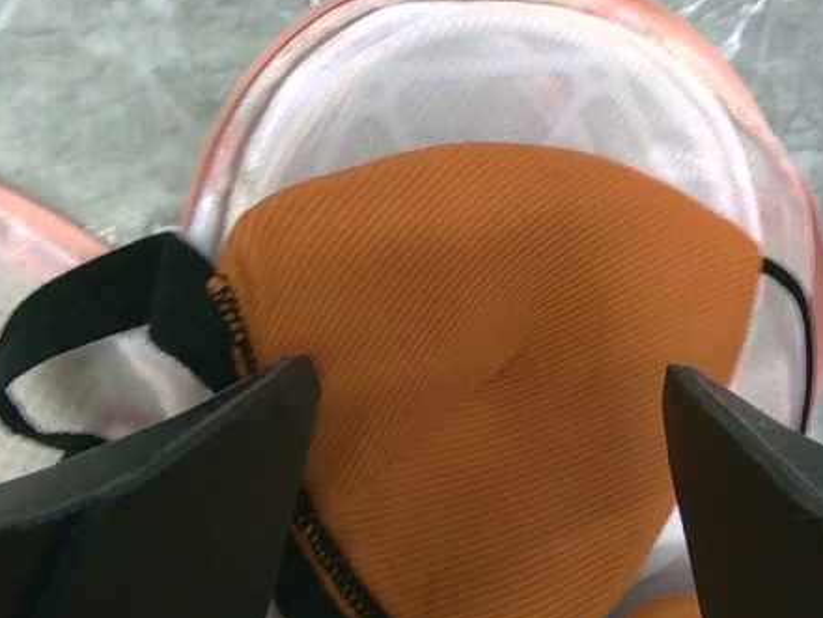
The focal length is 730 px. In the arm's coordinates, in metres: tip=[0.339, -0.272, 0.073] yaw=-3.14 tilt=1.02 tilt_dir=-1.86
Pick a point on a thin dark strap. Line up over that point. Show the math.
Thin dark strap: pixel (56, 323)
Spot straight below the gripper: (448, 372)
Error right in the picture ≈ -0.080 m
Error up in the picture ≈ 0.009 m
Picture right, in the arm's axes = (cos(yaw), sin(yaw)) = (cos(-3.14), sin(-3.14)) = (-1.000, -0.002)
Picture up, in the arm's axes = (-sin(yaw), cos(yaw)) = (0.002, -1.000)
Move = error right * picture right + error up * picture up = -0.080 * (-1.000, -0.002) + 0.009 * (0.002, -1.000) = (0.080, -0.009) m
Goal = tip + move = (0.339, -0.272) + (0.080, -0.009) = (0.419, -0.281) m
Distance to move = sqrt(0.080^2 + (-0.009)^2) = 0.081 m
Lined up already (within 0.02 m)? 0.081 >= 0.02, so no
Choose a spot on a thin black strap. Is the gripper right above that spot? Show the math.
Thin black strap: pixel (773, 271)
Spot straight below the gripper: (448, 372)
Error right in the picture ≈ 0.097 m
Error up in the picture ≈ 0.029 m
Picture right, in the arm's axes = (cos(yaw), sin(yaw)) = (cos(-3.14), sin(-3.14)) = (-1.000, -0.002)
Picture up, in the arm's axes = (-sin(yaw), cos(yaw)) = (0.002, -1.000)
Move = error right * picture right + error up * picture up = 0.097 * (-1.000, -0.002) + 0.029 * (0.002, -1.000) = (-0.097, -0.029) m
Goal = tip + move = (0.339, -0.272) + (-0.097, -0.029) = (0.242, -0.301) m
Distance to move = sqrt((-0.097)^2 + (-0.029)^2) = 0.101 m
Lined up (within 0.02 m)? 0.101 >= 0.02, so no
